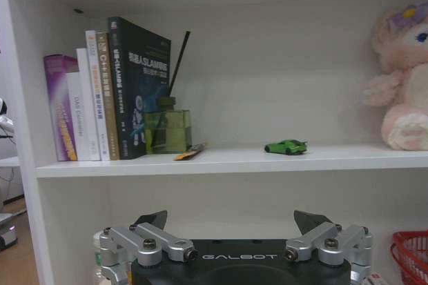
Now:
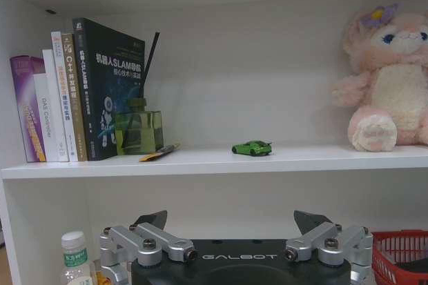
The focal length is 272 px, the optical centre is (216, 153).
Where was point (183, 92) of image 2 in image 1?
[209, 91]
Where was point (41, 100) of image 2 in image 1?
[74, 99]
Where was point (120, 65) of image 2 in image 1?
[149, 64]
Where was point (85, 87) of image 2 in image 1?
[119, 85]
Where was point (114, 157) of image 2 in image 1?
[143, 156]
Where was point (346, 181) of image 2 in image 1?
[372, 181]
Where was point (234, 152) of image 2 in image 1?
[267, 151]
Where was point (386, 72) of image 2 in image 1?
[419, 71]
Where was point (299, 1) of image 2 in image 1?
[327, 0]
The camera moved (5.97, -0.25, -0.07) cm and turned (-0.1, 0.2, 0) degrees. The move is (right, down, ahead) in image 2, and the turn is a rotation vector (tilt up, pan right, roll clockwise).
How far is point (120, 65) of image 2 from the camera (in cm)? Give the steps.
Match in image 1: (149, 64)
Lens distortion: small
Without the rotation = (149, 64) rotated by (0.1, -0.2, 0) degrees = (148, 63)
Disparity in x = 148 - 120 = 28 px
Pixels from centre = 148 - 216 = -68 px
Depth = (focal length · move right - pixels from centre · move ahead) / disparity = (272 · 5.97 - (-68) · (-0.07)) / 28 = (1623.84 - 4.76) / 28 = 1619.08 / 28 = 57.8 cm
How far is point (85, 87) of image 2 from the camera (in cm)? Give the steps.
Match in image 1: (119, 85)
Lens distortion: small
Without the rotation = (119, 85) rotated by (0.1, -0.2, 0) degrees = (118, 84)
Disparity in x = 118 - 85 = 33 px
Pixels from centre = 118 - 216 = -98 px
Depth = (focal length · move right - pixels from centre · move ahead) / disparity = (272 · 5.97 - (-98) · (-0.07)) / 33 = (1623.84 - 6.86) / 33 = 1616.98 / 33 = 49.0 cm
